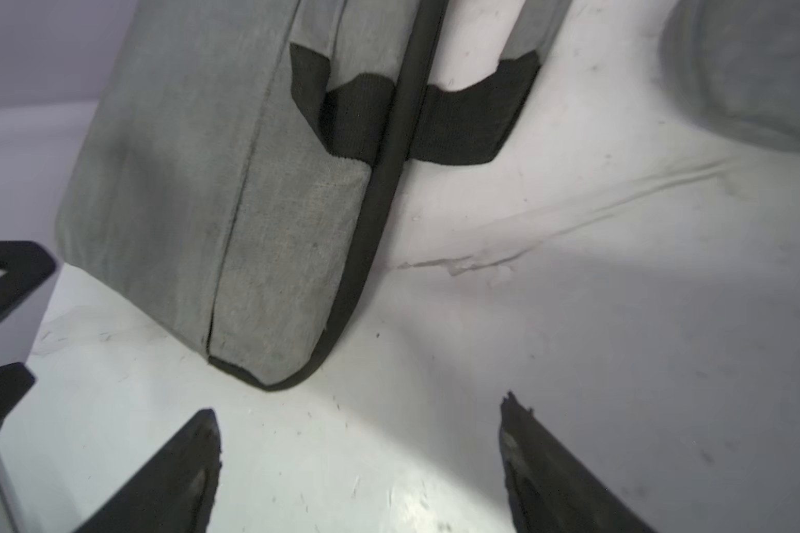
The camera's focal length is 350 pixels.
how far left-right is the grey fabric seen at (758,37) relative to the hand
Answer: 4.3 in to the right or so.
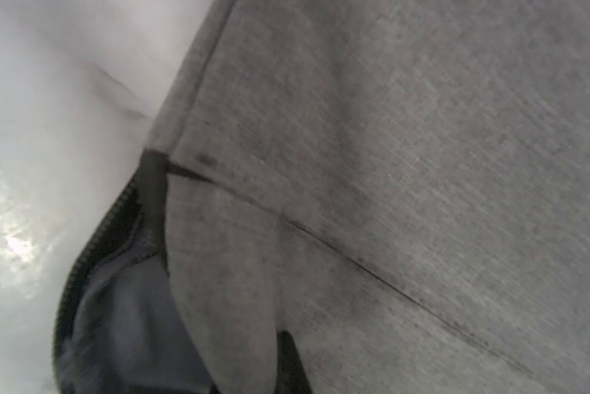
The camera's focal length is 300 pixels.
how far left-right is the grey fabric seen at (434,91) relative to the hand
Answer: 2.0 in to the right or so.
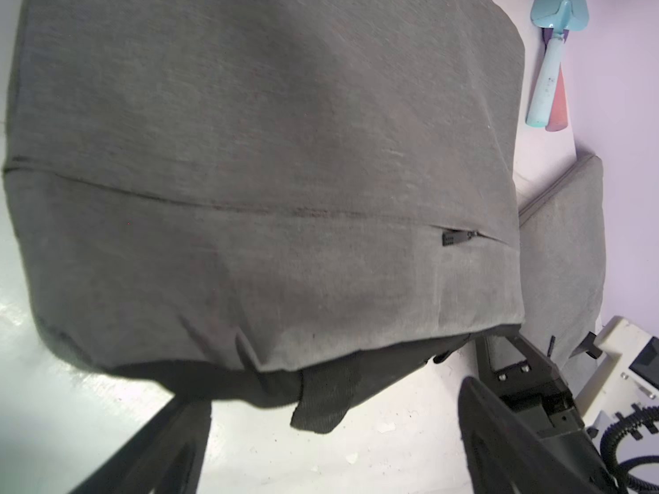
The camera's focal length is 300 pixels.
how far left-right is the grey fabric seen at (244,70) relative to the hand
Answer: 1.7 in to the left or so.
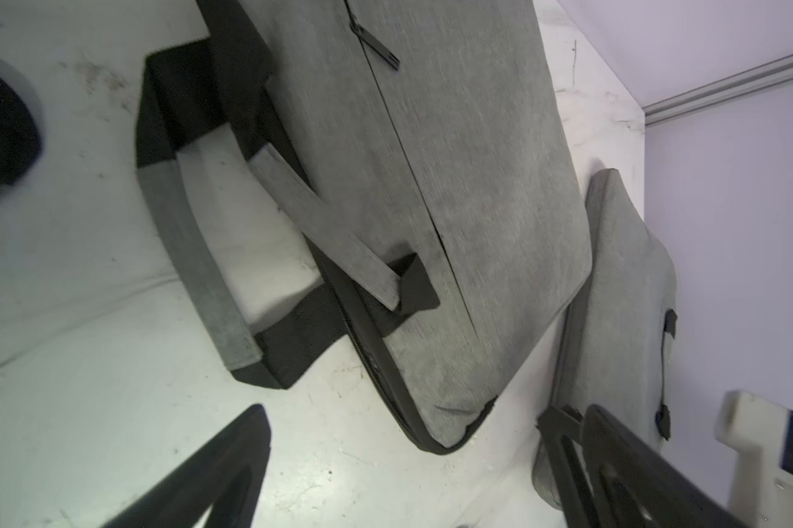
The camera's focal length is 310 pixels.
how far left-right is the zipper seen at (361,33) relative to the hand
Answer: 1.6 in to the left or so.
